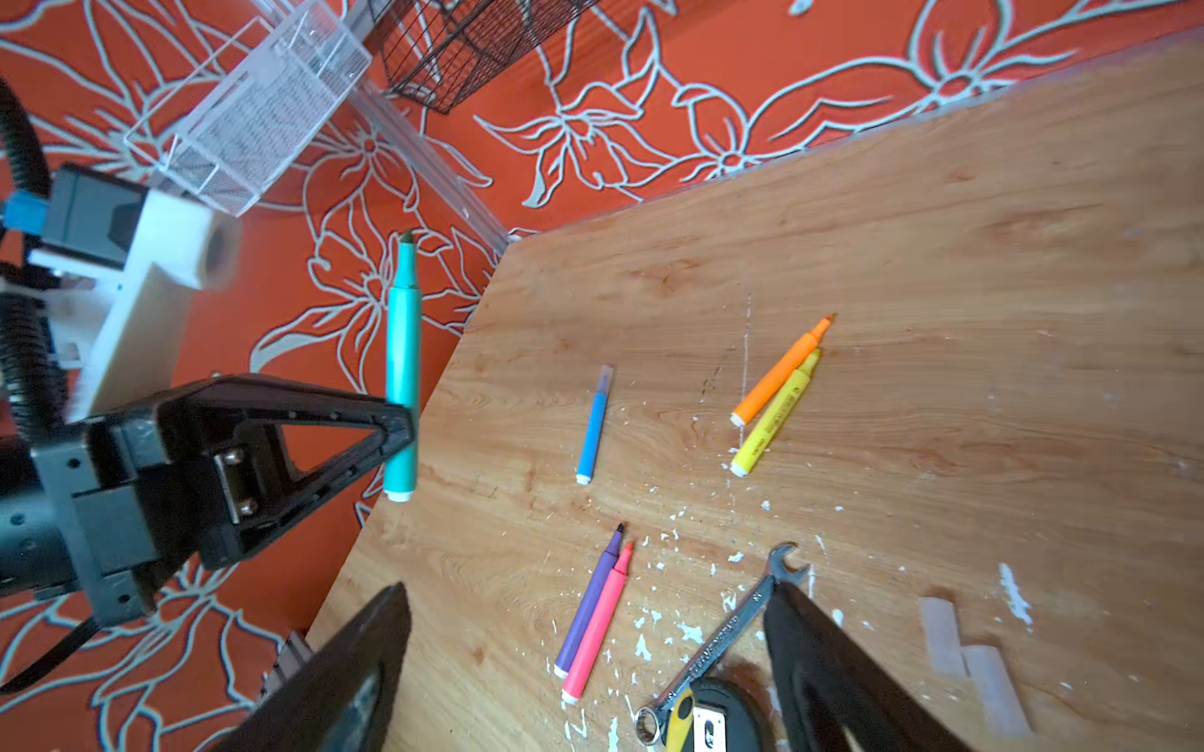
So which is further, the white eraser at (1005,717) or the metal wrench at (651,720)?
the metal wrench
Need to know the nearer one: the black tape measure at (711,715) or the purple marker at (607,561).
the black tape measure
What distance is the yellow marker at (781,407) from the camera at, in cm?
35.2cm
